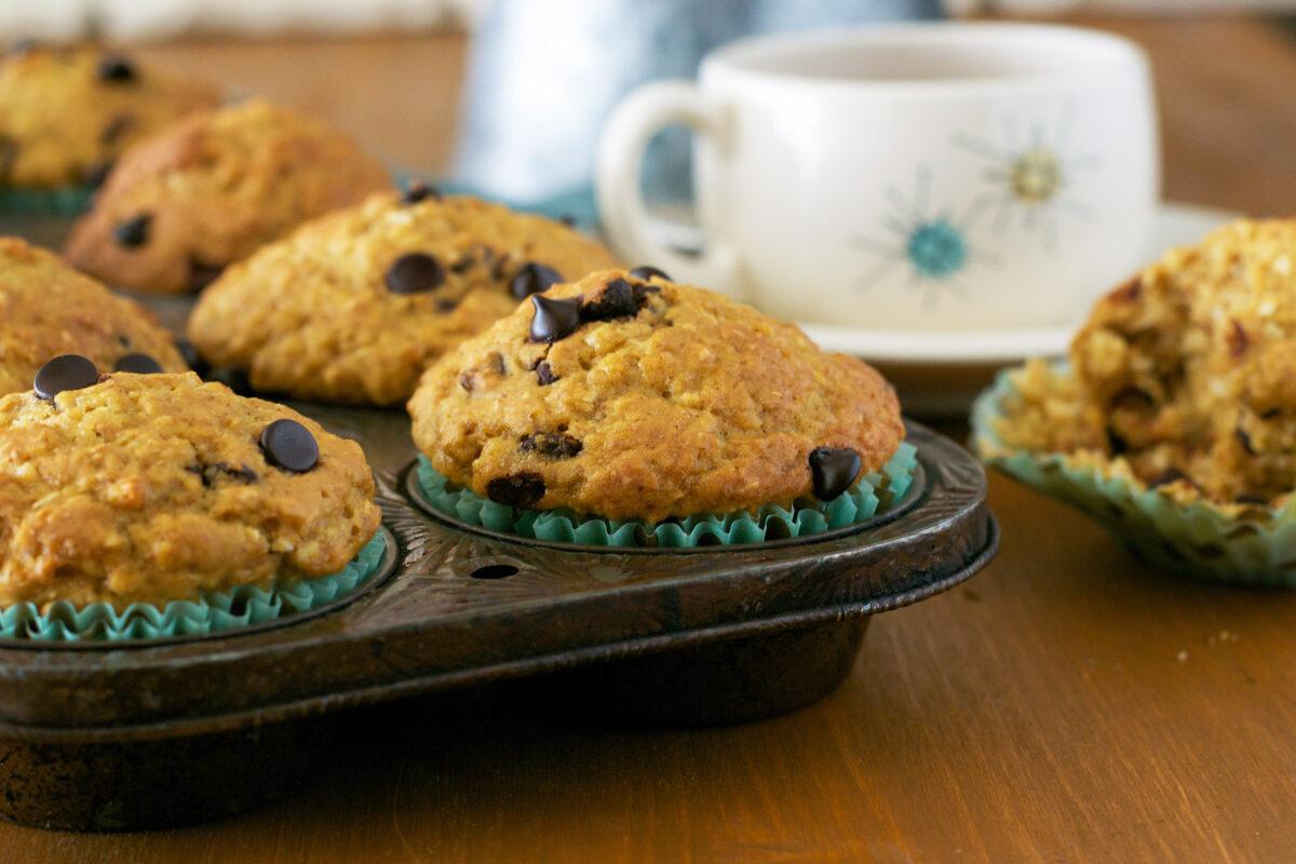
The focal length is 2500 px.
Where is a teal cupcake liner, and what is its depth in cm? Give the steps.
Position in the image: (678, 531)
Endpoints: (433, 508), (903, 496)
Span in pixels = sqrt((903 - 433)^2 + (508 - 496)^2) = 470 px
Actual span: about 6.8 cm
Depth = focal length * actual span / span in pixels = 2500 * 6.8 / 470 = 36.2 cm
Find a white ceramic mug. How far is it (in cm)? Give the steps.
Position in the image: (903, 175)
Endpoints: (596, 179), (1156, 167)
Span in pixels = sqrt((1156 - 596)^2 + (179 - 167)^2) = 560 px
Actual span: about 10.9 cm
Depth = focal length * actual span / span in pixels = 2500 * 10.9 / 560 = 48.7 cm
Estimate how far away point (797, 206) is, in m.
0.49
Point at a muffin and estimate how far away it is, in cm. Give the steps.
Position in the image: (649, 406)
Endpoints: (413, 397), (899, 417)
Span in pixels = sqrt((899 - 413)^2 + (417 - 397)^2) = 486 px
Actual span: about 7.1 cm
Depth = focal length * actual span / span in pixels = 2500 * 7.1 / 486 = 36.5 cm
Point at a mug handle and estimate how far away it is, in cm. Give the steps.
Position in the image: (629, 189)
Endpoints: (644, 85), (675, 280)
Span in pixels = sqrt((675 - 644)^2 + (280 - 85)^2) = 197 px
Actual span: about 3.9 cm
Depth = focal length * actual span / span in pixels = 2500 * 3.9 / 197 = 49.5 cm
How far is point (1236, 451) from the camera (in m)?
0.40
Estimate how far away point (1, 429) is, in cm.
34.8
